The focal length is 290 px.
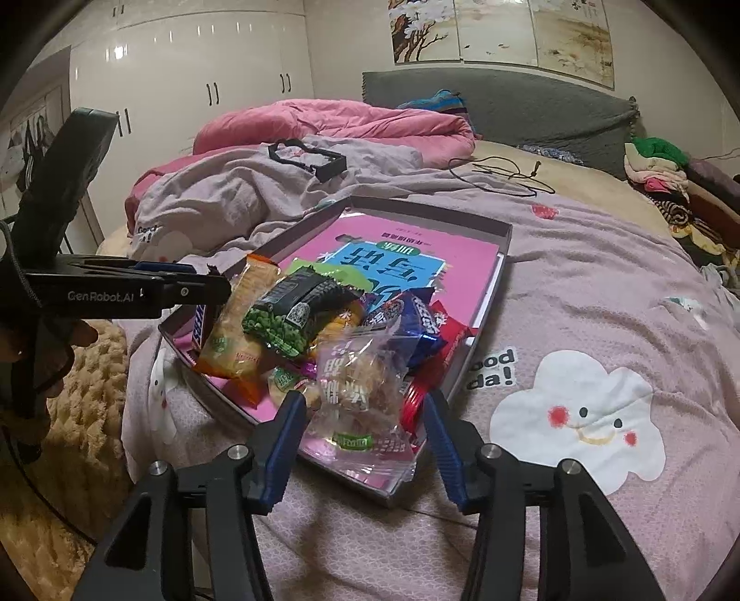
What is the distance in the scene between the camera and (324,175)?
44.3 centimetres

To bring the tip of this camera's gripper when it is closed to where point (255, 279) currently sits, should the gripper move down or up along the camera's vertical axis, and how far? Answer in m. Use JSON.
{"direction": "up", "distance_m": 0.067}

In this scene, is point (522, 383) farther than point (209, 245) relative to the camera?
No

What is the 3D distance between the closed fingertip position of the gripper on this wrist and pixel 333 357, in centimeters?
2.7

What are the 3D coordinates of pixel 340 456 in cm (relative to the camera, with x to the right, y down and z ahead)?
(-1.1, 5.7, 11.3)

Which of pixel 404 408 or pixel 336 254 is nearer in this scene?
pixel 404 408

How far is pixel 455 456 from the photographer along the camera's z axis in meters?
0.076

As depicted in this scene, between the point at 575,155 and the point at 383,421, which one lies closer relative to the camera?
the point at 383,421

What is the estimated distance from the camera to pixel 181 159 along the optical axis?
1.360 ft

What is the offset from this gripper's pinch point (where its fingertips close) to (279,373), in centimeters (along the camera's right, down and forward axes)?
(-5.1, -0.8, 2.7)

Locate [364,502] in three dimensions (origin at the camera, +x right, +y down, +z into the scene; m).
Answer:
(-0.001, 0.092, 0.125)

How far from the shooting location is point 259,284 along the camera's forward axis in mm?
186

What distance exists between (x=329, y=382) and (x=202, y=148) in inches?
35.18

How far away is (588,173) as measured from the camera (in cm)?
93.5

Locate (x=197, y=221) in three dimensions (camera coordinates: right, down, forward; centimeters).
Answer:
(-25.0, -15.0, 34.5)

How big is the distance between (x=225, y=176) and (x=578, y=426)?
52.6 cm

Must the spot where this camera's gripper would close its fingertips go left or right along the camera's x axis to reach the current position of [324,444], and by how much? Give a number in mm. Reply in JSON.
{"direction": "left", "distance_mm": 20}

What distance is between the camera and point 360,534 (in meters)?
0.112

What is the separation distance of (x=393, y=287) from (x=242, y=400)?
15.5 centimetres

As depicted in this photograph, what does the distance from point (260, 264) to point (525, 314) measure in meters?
0.214

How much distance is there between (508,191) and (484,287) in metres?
0.401

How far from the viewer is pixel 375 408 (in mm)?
115

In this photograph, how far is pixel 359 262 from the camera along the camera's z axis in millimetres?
285

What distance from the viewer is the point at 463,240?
11.88 inches

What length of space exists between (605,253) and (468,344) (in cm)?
30.3

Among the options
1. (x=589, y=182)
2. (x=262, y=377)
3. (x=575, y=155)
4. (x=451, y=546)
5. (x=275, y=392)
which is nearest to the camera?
(x=451, y=546)

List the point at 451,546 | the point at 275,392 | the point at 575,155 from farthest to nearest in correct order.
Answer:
the point at 575,155 → the point at 275,392 → the point at 451,546
